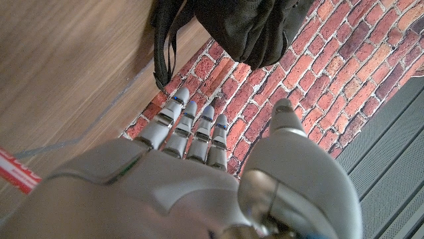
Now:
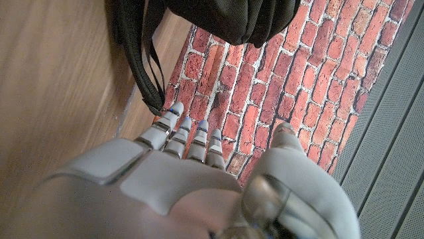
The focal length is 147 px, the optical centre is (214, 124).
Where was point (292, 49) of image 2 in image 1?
[289, 87]
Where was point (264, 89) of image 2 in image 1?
[256, 110]
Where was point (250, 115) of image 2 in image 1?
[237, 128]
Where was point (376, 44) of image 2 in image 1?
[359, 111]
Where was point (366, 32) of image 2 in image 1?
[354, 98]
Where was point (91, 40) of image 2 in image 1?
[136, 17]
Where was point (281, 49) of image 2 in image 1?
[280, 83]
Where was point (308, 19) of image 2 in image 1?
[310, 68]
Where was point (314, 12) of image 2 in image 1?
[316, 65]
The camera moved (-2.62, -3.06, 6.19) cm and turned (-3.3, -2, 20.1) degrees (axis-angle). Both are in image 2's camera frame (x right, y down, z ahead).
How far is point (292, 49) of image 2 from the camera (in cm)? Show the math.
Same point in image 1: (289, 87)
Lens distortion: small, but non-square pixels can throw off triangulation
Depth by eye ≈ 60.8 cm
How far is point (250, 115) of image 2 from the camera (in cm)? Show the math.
Same point in image 1: (237, 128)
Lens distortion: small
Corrected for the turn = (237, 128) rotated by (3.3, 2, -20.1) degrees = (241, 111)
Disparity in x = 241 - 250 = -9 px, too small to triangulate
Depth by eye ≈ 59.5 cm
